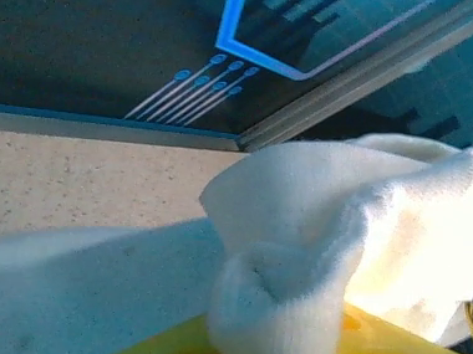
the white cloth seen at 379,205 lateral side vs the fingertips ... right
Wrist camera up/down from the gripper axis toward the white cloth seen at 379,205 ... up
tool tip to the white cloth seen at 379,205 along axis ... 0.4 in
